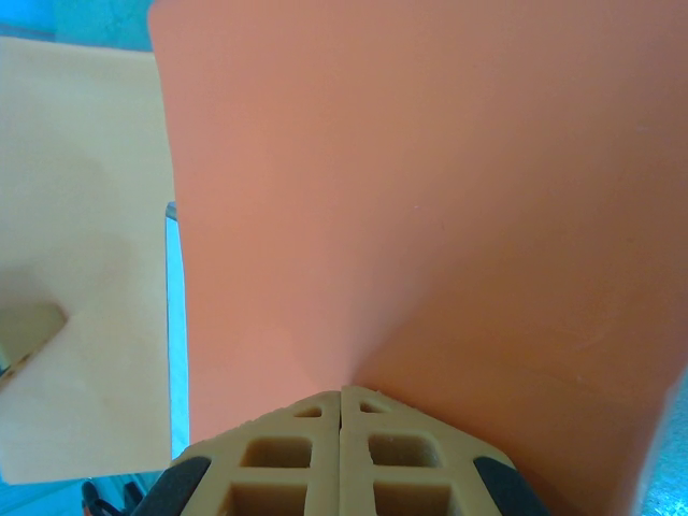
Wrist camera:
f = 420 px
range to the spot at pixel (x=345, y=377): 92 mm
the spot at pixel (x=359, y=410) observed depth: 80 mm
the spot at pixel (x=399, y=459) depth value: 73 mm
which nearer the spot at pixel (x=304, y=406) or the spot at pixel (x=106, y=39): the spot at pixel (x=304, y=406)
distance camera to the spot at pixel (x=410, y=450): 73 mm
distance the spot at pixel (x=106, y=39) to the spot at pixel (x=304, y=406): 406 mm
